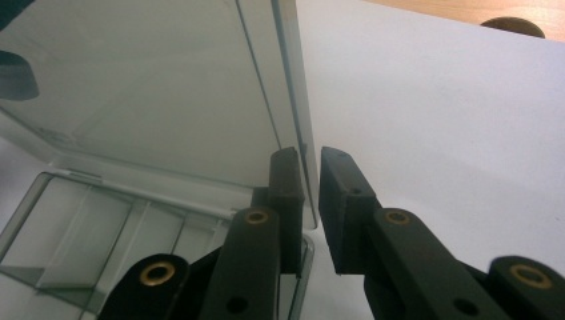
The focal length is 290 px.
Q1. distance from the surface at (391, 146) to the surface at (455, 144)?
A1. 40mm

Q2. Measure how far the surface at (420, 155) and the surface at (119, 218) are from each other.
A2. 216mm

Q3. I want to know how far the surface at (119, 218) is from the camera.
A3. 209mm

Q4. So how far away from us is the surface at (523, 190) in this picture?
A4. 170mm

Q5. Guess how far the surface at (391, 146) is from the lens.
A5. 199mm

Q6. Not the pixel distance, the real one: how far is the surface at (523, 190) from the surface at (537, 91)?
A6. 73mm

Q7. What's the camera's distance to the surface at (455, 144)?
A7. 189mm

